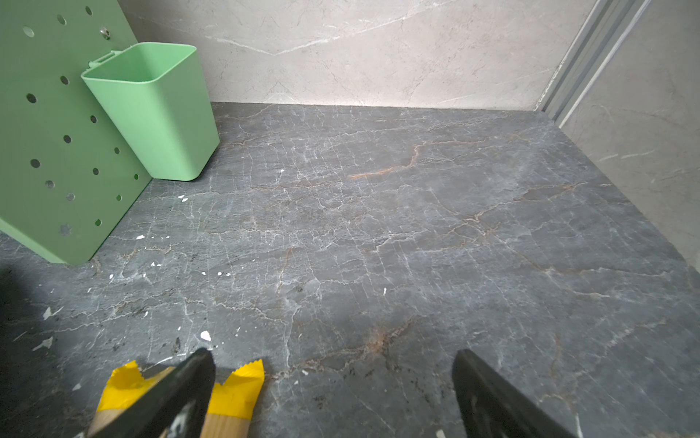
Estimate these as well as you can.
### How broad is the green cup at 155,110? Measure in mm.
93 millimeters

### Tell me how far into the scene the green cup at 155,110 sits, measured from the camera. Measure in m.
0.210 meters

